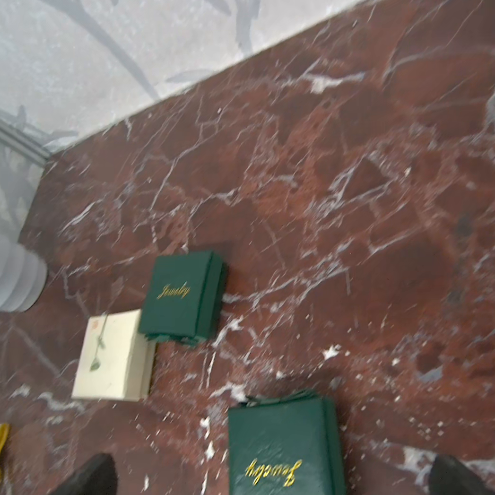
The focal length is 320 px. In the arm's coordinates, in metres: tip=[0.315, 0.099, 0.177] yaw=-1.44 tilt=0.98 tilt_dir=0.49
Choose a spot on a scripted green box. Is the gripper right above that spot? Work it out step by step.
Scripted green box: pixel (181, 312)
Spot straight below the gripper: (377, 454)
Error right in the image ≈ -0.172 m
Error up in the image ≈ 0.117 m
Image right, in the arm's axes = (cos(yaw), sin(yaw)) = (cos(-1.44), sin(-1.44)) = (0.130, -0.991)
Image up, in the arm's axes = (-sin(yaw), cos(yaw)) = (0.991, 0.130)
Move = error right × image right + error up × image up = -0.172 × (0.130, -0.991) + 0.117 × (0.991, 0.130) = (0.094, 0.186) m
Goal = tip + move = (0.315, 0.099) + (0.094, 0.186) = (0.409, 0.285) m
Length of the move = √(0.094² + 0.186²) = 0.208 m
Lined up (within 0.02 m)? 0.208 ≥ 0.02, so no
